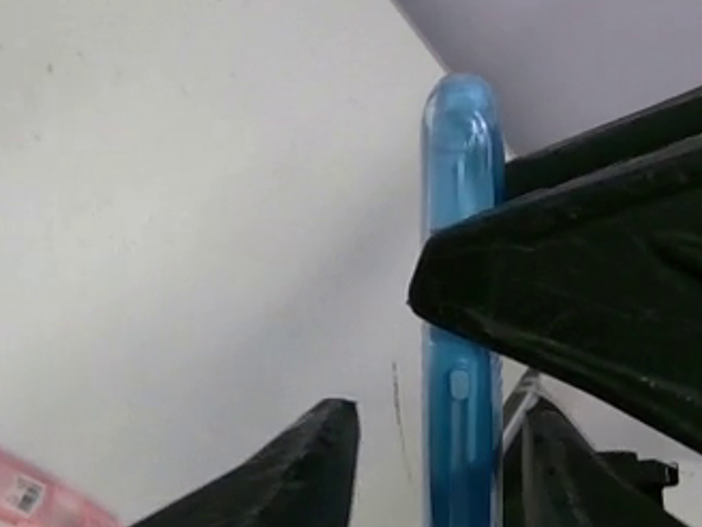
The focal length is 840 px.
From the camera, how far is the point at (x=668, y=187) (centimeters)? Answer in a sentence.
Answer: From the viewpoint of this photo, the point at (x=668, y=187) is 10.8 cm away.
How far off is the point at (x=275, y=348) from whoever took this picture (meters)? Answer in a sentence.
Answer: Relative to the camera, the point at (x=275, y=348) sits at a depth of 0.510 m.
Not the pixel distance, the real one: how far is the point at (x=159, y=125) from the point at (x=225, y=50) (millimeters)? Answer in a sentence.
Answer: The direct distance between the point at (x=159, y=125) and the point at (x=225, y=50) works out to 75 mm.
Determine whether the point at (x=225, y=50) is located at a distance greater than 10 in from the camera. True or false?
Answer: true
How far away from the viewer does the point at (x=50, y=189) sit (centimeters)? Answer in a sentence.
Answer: The camera is separated from the point at (x=50, y=189) by 46.9 cm.
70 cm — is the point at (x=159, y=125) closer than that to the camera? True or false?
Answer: true
